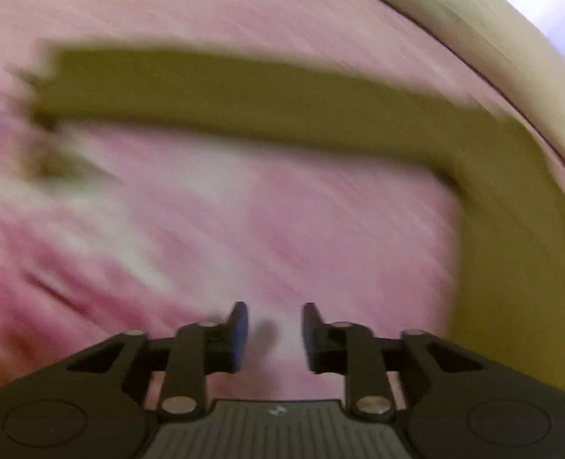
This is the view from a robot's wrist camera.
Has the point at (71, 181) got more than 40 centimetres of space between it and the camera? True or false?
False.
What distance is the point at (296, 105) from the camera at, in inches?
Estimated at 10.3 inches.
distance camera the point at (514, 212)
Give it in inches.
The depth is 13.5 inches.
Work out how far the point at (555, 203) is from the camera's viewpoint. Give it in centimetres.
41.8 centimetres or so.
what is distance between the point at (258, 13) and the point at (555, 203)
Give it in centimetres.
They're about 53.9 centimetres apart.
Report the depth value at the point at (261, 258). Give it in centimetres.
20.7 centimetres, roughly.
